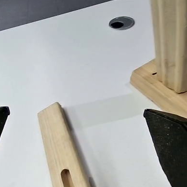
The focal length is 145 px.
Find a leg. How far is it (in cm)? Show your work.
Location: (62, 166)
Endpoints: (48, 163), (78, 153)
Size in pixels = √((78 − 48)² + (163 − 153)²) = 32 px
True size ≈ 3.6 cm
Distance = focal length × true size ÷ size in pixels = 145 × 3.6 ÷ 32 = 16.3 cm
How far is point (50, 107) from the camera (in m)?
0.211
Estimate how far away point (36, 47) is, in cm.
33.1
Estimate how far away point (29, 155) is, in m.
0.192
